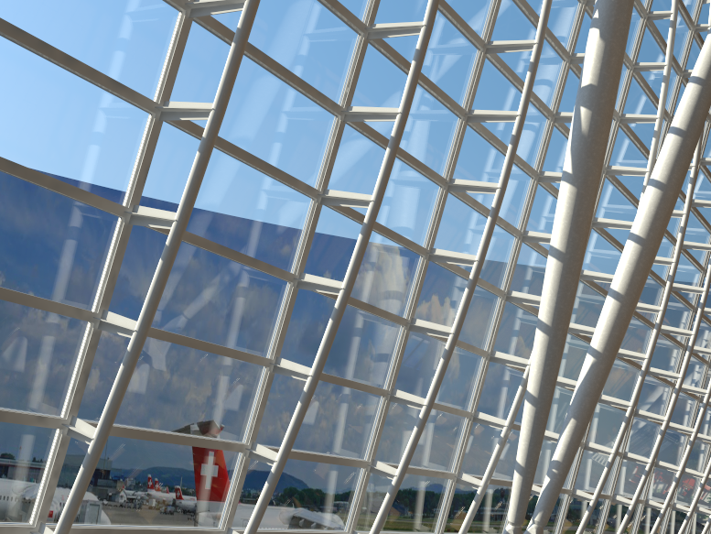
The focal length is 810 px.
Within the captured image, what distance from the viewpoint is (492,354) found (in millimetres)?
14431

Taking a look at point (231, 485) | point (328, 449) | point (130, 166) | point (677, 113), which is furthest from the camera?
point (677, 113)

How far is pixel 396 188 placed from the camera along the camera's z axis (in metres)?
11.8

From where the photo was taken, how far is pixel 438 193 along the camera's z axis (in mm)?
12621

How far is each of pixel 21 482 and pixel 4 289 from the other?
6.44ft

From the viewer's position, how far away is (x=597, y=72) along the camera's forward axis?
12.3 metres

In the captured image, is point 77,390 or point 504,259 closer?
point 77,390

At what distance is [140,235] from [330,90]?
133 inches

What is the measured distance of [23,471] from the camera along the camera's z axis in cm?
767

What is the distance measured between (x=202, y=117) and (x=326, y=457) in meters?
5.41

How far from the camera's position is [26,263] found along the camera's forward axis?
7.46m

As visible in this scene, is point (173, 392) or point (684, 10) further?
point (684, 10)

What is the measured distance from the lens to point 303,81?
9898 mm

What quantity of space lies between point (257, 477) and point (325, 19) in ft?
19.2

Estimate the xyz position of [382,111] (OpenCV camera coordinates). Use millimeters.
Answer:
(322, -1920, 10207)

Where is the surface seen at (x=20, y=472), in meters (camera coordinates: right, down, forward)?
(-3.29, 2.01, 7.65)

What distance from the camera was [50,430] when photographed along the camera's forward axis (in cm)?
786

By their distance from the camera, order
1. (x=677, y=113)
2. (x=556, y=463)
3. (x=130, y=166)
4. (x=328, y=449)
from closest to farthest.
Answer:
(x=130, y=166) → (x=328, y=449) → (x=556, y=463) → (x=677, y=113)

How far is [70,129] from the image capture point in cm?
766

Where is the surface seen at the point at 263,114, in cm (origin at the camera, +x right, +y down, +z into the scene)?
(-108, -179, 957)

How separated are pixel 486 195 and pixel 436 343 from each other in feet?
8.59

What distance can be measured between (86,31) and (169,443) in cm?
449

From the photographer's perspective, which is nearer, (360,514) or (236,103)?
(236,103)
